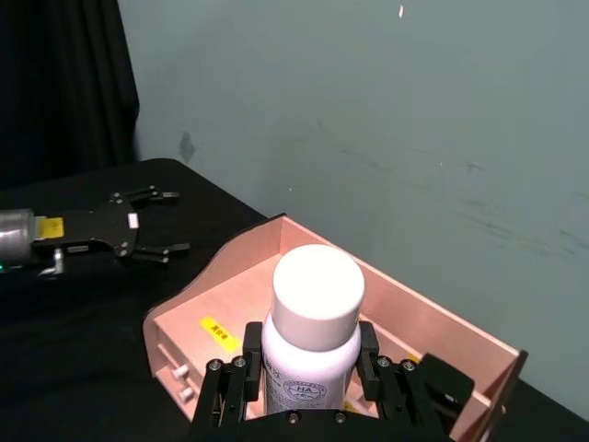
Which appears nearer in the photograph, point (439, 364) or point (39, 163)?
point (439, 364)

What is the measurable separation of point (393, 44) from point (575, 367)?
16.76 inches

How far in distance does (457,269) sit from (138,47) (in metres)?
0.826

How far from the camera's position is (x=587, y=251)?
1.186 ft

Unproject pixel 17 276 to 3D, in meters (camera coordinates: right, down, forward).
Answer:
(-0.376, 0.076, 0.491)

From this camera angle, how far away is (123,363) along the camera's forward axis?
39.7 cm

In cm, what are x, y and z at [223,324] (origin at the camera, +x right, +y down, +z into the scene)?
(-6.7, 10.1, 35.3)

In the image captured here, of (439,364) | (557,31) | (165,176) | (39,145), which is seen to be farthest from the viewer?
(39,145)

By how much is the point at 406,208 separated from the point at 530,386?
256mm

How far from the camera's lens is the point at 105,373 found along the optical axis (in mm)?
384

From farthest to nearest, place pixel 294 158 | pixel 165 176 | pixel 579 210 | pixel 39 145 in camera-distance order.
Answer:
pixel 39 145, pixel 165 176, pixel 294 158, pixel 579 210

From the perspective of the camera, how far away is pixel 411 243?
1.640ft

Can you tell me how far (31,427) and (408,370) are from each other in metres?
0.370

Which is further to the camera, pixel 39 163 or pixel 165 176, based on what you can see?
pixel 39 163

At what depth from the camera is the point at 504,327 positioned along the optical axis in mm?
446

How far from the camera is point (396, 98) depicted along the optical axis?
1.466 ft

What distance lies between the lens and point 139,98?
0.914 metres

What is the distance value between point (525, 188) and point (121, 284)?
513 millimetres

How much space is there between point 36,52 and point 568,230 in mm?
1083

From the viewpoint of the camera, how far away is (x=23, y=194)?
0.677 m

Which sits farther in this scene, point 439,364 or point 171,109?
point 171,109

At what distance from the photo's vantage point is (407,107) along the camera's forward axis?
1.447 ft

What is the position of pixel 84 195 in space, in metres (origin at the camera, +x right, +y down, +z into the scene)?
(-0.400, -0.050, 0.693)
